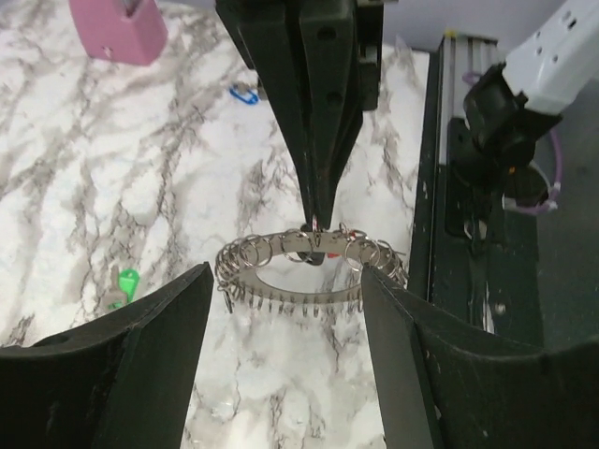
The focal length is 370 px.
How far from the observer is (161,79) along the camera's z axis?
1.792 ft

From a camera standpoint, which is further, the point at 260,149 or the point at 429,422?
the point at 260,149

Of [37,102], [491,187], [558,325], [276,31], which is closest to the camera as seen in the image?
[276,31]

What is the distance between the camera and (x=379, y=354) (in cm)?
11.9

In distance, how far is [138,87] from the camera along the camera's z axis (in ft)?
1.757

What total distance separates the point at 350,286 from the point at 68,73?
51.8cm

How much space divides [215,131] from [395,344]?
0.459m

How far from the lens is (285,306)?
1.291ft

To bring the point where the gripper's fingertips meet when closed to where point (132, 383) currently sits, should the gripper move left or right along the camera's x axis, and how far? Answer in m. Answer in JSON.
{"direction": "left", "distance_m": 0.031}

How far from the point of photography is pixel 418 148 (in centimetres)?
51.3

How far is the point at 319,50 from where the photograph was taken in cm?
15.8

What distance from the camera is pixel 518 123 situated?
361mm

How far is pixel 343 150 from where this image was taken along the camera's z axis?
232 mm

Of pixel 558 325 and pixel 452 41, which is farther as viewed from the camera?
pixel 452 41

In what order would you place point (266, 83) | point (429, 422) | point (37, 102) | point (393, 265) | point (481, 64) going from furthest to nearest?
point (481, 64) → point (37, 102) → point (393, 265) → point (266, 83) → point (429, 422)

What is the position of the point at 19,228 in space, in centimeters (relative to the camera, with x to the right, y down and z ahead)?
(-32.6, 0.0, 41.7)

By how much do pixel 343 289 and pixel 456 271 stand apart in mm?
135

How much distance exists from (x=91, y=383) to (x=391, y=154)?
486mm

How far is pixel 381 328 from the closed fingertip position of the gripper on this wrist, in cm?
4.7

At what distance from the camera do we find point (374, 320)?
129mm

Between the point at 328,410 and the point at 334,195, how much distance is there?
23.0cm

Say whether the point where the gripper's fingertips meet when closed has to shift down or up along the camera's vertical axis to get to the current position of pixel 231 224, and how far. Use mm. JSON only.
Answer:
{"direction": "up", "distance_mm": 25}

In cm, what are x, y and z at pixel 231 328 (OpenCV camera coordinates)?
(-7.3, 10.3, 37.9)

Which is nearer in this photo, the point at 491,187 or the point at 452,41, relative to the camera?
the point at 491,187

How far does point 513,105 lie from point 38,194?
0.538 meters

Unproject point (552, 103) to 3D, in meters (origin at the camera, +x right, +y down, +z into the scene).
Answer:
(0.237, -0.119, 0.343)

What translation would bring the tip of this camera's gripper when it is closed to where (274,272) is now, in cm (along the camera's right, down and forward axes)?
(-2.4, 3.0, 26.1)
